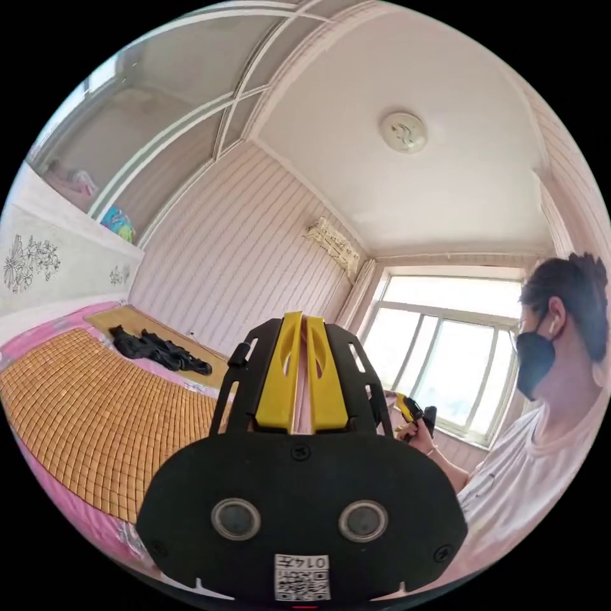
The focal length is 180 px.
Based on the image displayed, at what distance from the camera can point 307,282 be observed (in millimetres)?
2785

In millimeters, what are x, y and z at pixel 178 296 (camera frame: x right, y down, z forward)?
(-1542, -176, 1805)

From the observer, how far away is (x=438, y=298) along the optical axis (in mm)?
2375

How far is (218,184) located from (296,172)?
1.199 m

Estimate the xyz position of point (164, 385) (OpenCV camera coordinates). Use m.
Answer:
(-0.910, 0.471, 0.860)

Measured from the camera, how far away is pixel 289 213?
242.4cm

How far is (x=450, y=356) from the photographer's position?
187.9cm

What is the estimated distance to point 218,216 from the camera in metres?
1.897

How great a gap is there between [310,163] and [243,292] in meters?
2.056

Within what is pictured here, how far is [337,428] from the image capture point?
0.197 feet

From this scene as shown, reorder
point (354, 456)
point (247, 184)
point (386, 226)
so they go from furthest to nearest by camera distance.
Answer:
point (386, 226)
point (247, 184)
point (354, 456)

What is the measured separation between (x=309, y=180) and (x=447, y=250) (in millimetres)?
2418

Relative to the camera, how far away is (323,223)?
254.8 centimetres

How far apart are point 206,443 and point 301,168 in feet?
9.962

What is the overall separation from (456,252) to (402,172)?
4.609 ft

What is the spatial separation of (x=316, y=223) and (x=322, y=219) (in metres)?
0.117

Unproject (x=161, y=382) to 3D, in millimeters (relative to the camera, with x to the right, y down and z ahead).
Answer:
(-938, 456, 868)

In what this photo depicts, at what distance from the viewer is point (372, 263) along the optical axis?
128.62 inches

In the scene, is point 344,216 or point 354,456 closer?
point 354,456

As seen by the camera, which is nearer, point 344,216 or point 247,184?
point 247,184

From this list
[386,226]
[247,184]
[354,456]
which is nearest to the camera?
[354,456]

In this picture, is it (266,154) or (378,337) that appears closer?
(266,154)

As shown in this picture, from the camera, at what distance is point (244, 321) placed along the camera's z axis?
2320 millimetres
